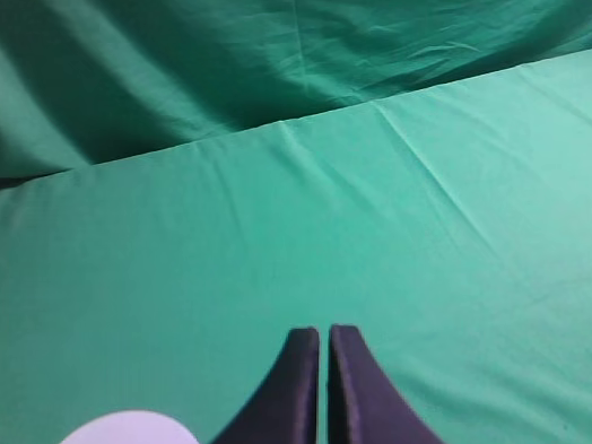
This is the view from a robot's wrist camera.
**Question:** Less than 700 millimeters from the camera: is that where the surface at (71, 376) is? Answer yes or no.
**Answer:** yes

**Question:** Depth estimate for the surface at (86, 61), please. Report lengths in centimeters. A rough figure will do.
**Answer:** It's about 63 centimeters away.

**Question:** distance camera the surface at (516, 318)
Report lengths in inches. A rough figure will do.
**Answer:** Somewhere near 19 inches.

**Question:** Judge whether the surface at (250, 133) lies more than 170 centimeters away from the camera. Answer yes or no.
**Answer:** no

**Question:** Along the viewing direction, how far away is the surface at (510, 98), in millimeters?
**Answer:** Around 724 millimeters.

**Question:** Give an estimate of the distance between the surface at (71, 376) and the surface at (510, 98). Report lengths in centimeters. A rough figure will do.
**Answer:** Close to 60 centimeters.

